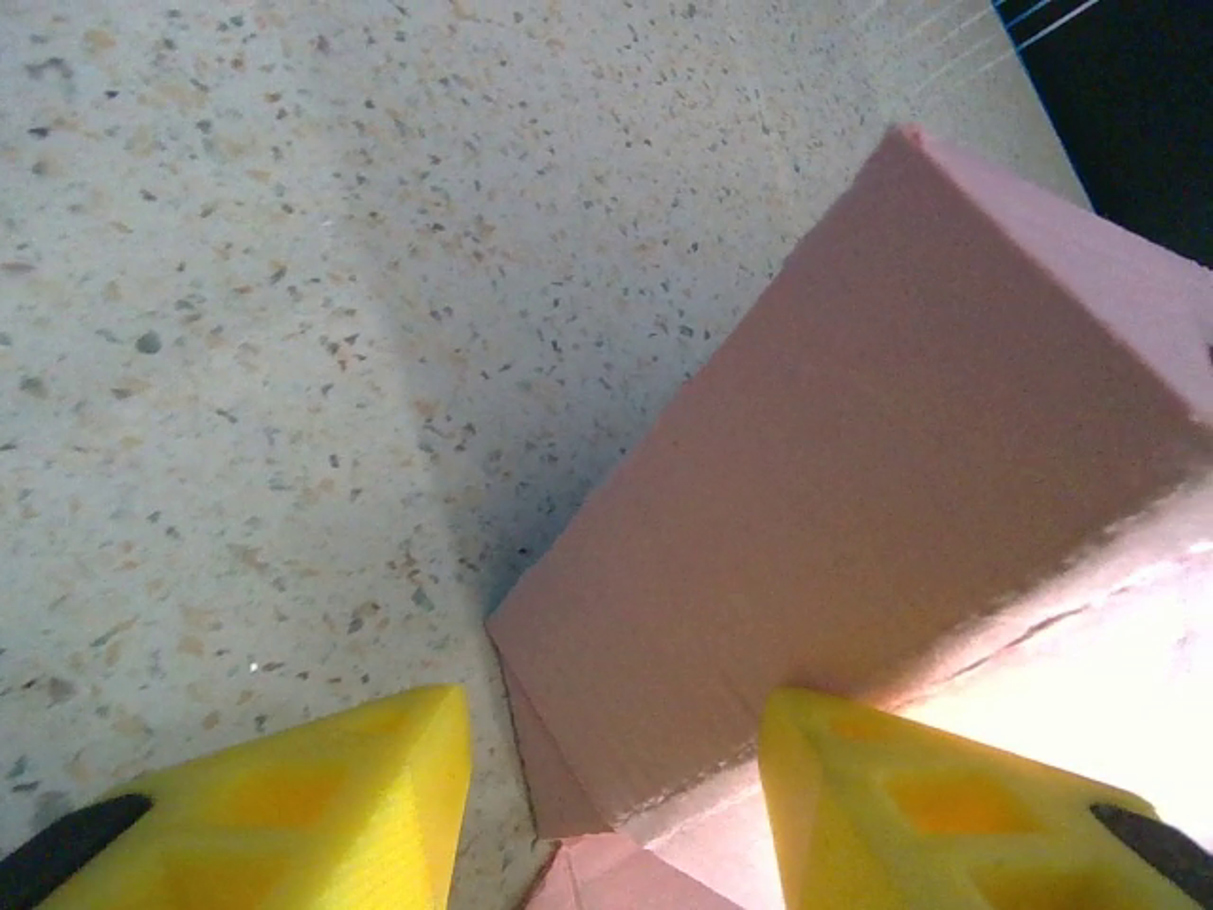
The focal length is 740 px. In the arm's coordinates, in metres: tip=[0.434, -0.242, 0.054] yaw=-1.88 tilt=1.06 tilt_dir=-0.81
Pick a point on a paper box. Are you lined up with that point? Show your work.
Paper box: pixel (944, 435)
Where the gripper would land if it went straight down: (456, 733)
Error right in the picture ≈ 0.002 m
Error up in the picture ≈ 0.024 m
Picture right, in the arm's axes = (cos(yaw), sin(yaw)) = (cos(-1.88), sin(-1.88)) = (-0.304, -0.953)
Picture up, in the arm's axes = (-sin(yaw), cos(yaw)) = (0.953, -0.304)
Move = error right × picture right + error up × picture up = 0.002 × (-0.304, -0.953) + 0.024 × (0.953, -0.304) = (0.022, -0.009) m
Target = tip + move = (0.434, -0.242) + (0.022, -0.009) = (0.456, -0.251) m
Distance to move = √(0.022² + (-0.009)²) = 0.024 m
Lined up (within 0.02 m)? 0.024 ≥ 0.02, so no
